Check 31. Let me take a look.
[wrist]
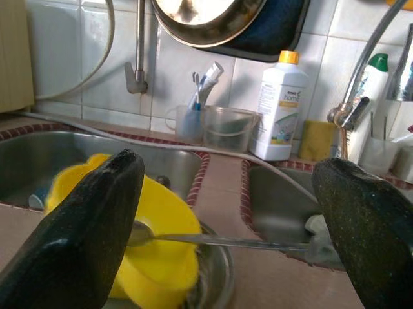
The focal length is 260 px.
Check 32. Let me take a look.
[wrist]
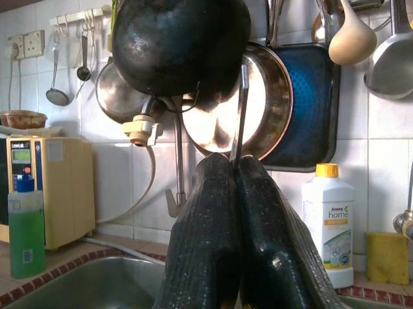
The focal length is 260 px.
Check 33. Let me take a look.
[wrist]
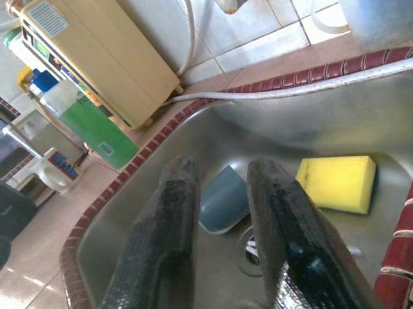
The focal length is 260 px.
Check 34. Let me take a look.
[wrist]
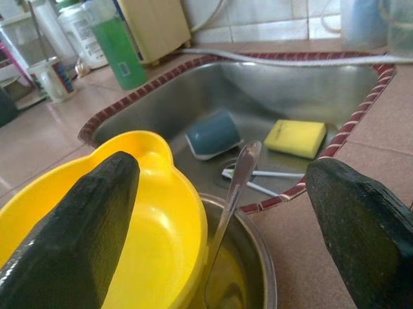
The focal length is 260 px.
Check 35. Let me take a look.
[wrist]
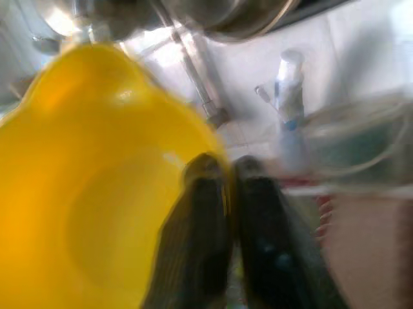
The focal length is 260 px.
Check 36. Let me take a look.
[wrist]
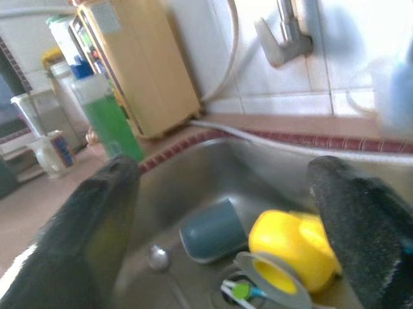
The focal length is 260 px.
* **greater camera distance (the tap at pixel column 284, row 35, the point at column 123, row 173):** The tap at pixel column 284, row 35
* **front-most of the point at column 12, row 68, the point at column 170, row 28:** The point at column 170, row 28
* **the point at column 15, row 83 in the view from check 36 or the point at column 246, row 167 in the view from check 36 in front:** The point at column 246, row 167 in the view from check 36
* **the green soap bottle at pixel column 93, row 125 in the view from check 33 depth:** 44.2 cm
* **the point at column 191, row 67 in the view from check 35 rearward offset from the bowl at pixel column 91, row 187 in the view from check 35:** 31.1 cm
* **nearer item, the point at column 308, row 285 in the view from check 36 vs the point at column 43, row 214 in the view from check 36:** The point at column 308, row 285 in the view from check 36
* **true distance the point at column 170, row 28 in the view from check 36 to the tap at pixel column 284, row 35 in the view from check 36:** 33.6 cm
